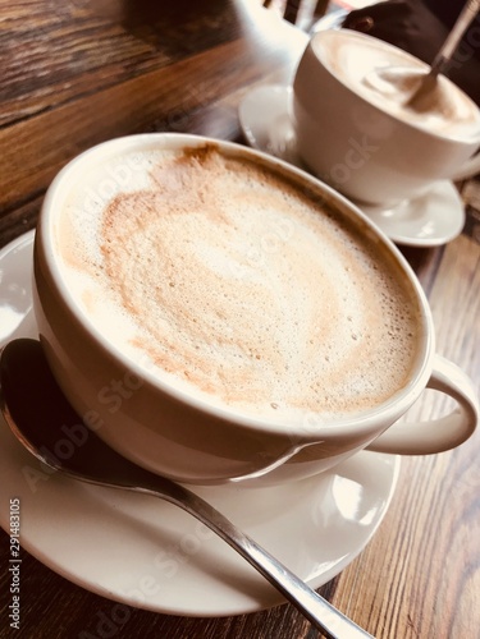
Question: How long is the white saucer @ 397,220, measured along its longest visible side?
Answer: Roughly 0.128 m.

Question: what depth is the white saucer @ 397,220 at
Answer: Roughly 0.474 m.

